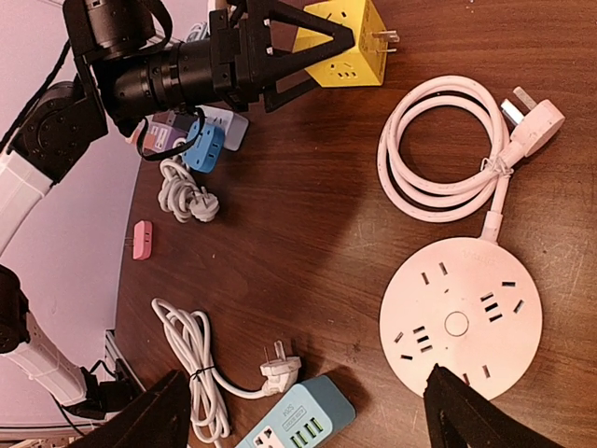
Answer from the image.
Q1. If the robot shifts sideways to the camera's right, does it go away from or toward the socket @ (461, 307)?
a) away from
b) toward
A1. b

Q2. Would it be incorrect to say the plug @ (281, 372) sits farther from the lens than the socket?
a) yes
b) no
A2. b

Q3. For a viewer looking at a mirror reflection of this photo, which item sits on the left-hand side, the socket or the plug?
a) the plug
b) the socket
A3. b

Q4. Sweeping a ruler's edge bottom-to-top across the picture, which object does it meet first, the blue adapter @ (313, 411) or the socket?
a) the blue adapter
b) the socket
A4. a

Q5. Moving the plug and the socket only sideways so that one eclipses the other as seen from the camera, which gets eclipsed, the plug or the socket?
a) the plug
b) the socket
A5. a

